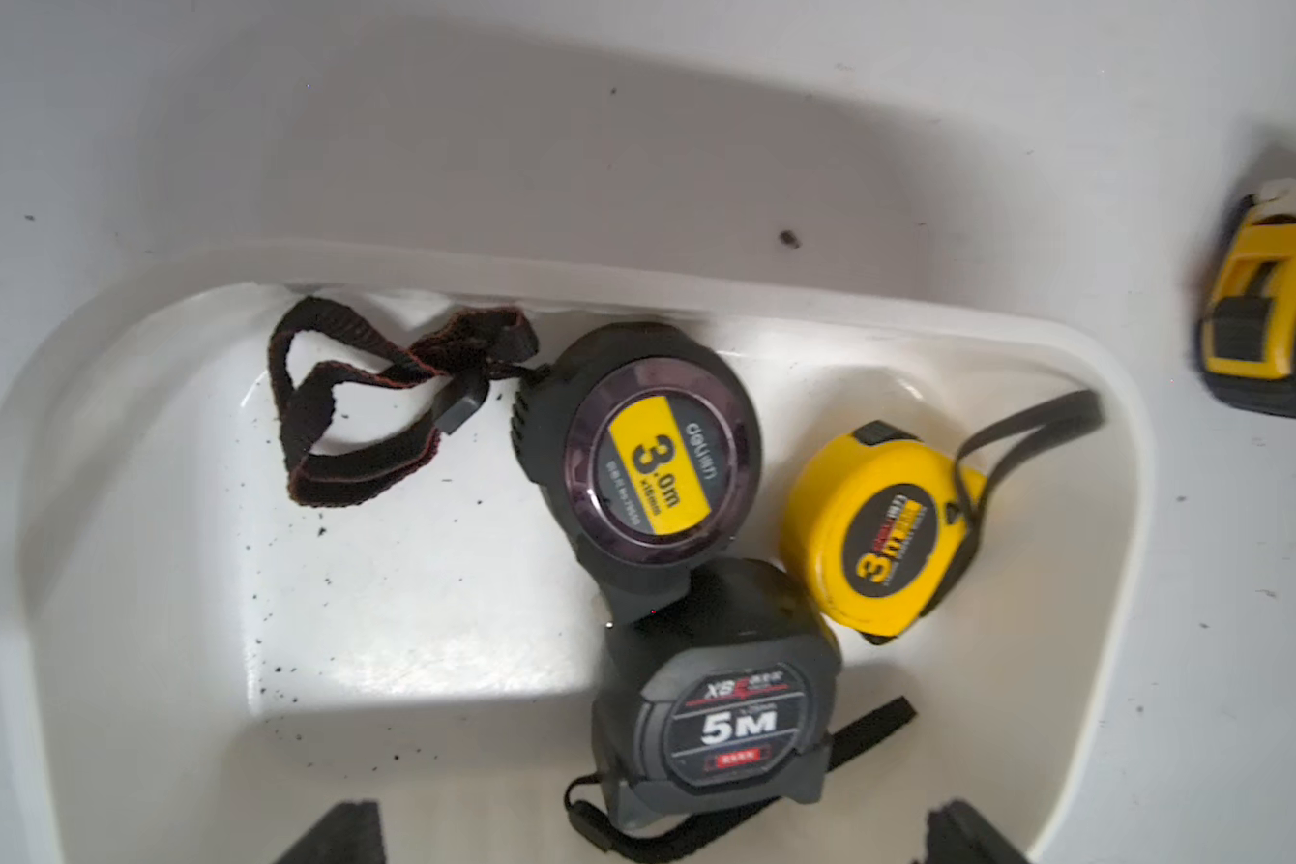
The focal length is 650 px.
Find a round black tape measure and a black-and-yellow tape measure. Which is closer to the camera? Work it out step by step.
Round black tape measure: pixel (634, 433), depth ≈ 15.4 cm
Black-and-yellow tape measure: pixel (886, 510), depth ≈ 19.0 cm
Compare the depths: 15.4 < 19.0
Closer to the camera: round black tape measure
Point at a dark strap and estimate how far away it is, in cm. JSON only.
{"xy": [892, 716], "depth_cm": 22.9}
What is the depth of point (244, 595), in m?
0.175
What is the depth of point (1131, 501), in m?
0.166
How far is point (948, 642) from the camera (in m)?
0.224
